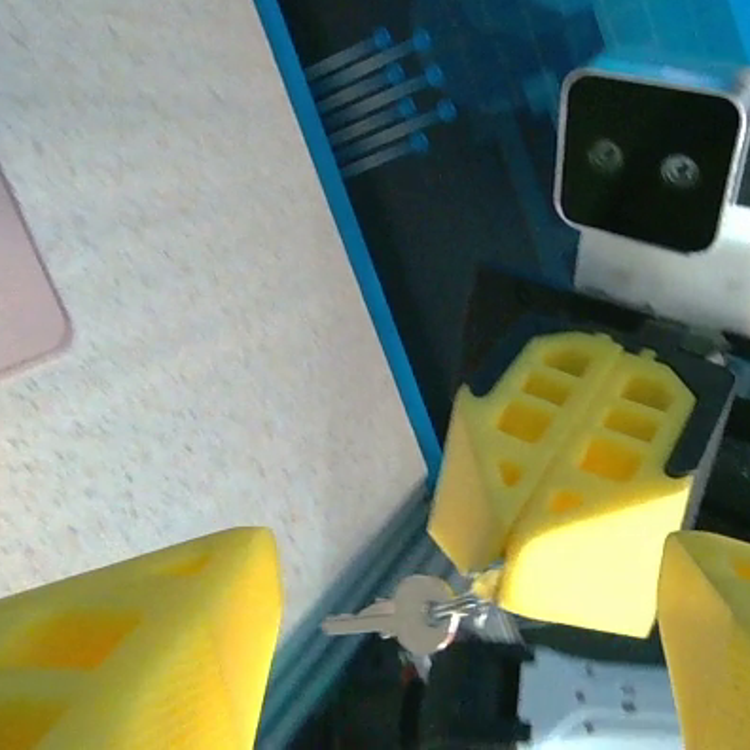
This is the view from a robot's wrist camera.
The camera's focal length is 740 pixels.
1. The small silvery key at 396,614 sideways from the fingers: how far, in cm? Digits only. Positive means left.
+1.4
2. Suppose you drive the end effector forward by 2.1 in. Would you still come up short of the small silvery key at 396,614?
no
